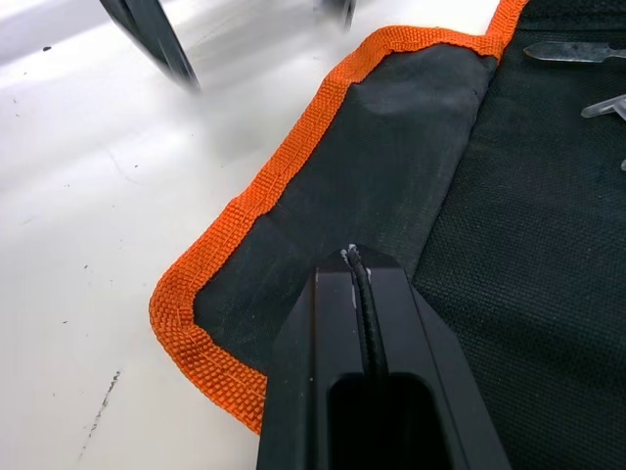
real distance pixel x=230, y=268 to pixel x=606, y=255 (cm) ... 9.3
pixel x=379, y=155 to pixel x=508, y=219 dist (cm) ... 4.1
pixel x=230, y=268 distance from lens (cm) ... 10.4
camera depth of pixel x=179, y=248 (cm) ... 10.4
